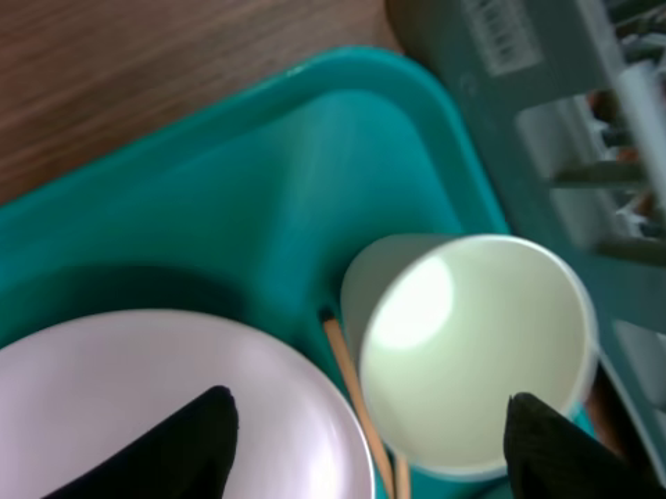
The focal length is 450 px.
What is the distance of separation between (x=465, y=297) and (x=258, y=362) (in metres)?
0.097

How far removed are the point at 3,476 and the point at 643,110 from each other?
0.269 metres

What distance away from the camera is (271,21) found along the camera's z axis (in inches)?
7.44

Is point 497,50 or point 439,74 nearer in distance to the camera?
point 497,50

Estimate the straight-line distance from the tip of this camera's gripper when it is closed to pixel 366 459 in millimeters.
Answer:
129

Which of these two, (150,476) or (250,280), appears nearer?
(150,476)

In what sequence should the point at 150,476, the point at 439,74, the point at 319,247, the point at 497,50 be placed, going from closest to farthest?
the point at 150,476
the point at 497,50
the point at 439,74
the point at 319,247

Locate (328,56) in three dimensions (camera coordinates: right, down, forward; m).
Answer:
(-0.002, -0.077, 0.179)

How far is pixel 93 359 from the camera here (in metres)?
0.196

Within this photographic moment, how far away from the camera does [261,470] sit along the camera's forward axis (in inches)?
8.54

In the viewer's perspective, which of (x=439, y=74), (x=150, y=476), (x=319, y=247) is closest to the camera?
(x=150, y=476)

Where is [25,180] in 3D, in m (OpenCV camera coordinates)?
(-0.119, -0.027, 0.185)

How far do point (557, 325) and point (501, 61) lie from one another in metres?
0.089

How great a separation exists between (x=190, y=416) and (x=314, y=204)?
0.434 feet

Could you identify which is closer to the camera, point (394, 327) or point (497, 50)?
point (497, 50)

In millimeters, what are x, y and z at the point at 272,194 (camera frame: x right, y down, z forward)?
(-26, -24, 198)

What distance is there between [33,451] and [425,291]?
17.9 cm

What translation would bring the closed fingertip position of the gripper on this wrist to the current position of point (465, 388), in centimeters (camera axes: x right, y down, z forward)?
(4.3, 1.9, 7.3)

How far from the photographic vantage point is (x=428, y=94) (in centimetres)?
18.8

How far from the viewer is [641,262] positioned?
140mm

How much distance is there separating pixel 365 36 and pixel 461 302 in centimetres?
12.3

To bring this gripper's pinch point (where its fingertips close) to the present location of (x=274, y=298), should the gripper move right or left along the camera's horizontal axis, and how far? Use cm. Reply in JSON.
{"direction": "left", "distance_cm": 3.4}

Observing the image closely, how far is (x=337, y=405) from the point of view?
0.679 ft

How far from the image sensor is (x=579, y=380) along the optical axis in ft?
0.430

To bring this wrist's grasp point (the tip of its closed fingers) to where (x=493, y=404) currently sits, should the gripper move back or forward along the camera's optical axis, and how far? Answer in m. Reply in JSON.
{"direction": "forward", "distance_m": 0.059}

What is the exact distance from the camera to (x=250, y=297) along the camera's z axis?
0.669 feet

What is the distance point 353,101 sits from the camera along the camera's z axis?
19.6cm
